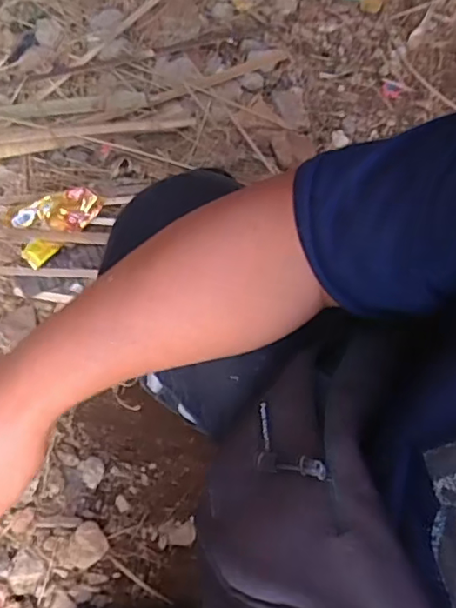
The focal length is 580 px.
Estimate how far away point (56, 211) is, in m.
0.885
